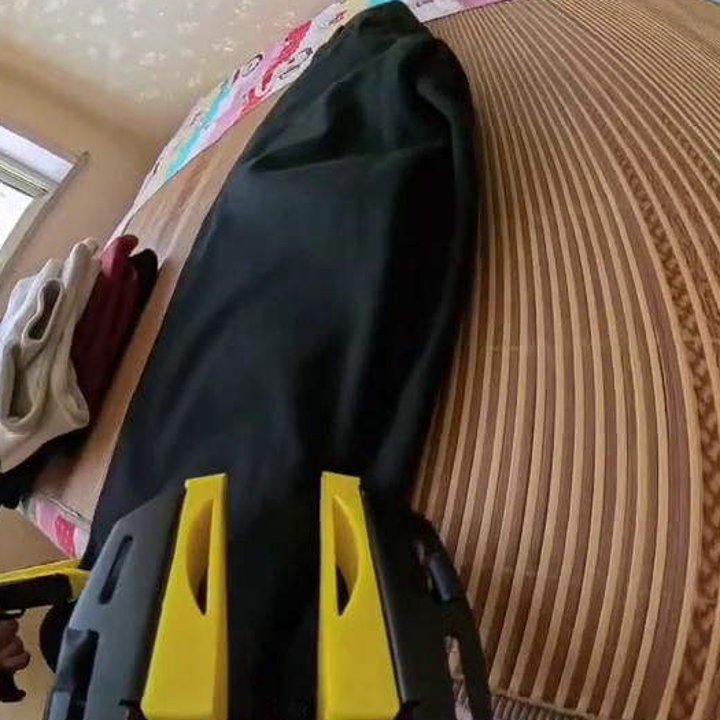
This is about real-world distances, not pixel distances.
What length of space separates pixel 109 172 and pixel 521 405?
2.034m

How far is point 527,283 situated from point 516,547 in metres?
0.125

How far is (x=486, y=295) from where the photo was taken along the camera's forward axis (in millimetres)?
200

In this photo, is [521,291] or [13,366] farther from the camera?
[13,366]

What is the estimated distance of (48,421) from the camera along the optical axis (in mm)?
341

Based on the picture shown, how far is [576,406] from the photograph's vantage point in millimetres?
144

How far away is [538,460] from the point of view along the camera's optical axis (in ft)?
0.462

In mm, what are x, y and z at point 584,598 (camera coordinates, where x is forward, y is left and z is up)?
(103, -82, -71)

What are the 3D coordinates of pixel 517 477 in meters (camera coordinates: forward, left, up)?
(0.141, -0.063, -0.042)

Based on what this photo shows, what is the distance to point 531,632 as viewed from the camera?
10.4 cm

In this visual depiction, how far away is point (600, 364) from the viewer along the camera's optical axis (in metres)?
0.148

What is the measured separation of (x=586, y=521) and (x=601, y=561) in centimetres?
1.5

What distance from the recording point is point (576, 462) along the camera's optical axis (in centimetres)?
13.2

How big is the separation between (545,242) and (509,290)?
0.036 m

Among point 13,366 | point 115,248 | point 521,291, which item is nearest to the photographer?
point 521,291

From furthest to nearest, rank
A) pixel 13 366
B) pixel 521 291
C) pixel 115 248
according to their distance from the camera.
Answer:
pixel 115 248 → pixel 13 366 → pixel 521 291

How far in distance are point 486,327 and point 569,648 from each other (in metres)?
0.141

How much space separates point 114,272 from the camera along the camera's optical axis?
486 millimetres

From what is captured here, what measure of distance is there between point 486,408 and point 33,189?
213.1 cm

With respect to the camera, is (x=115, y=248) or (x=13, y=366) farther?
(x=115, y=248)

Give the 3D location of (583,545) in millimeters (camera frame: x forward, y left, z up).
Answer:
(114, -82, -56)

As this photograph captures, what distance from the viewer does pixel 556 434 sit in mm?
143
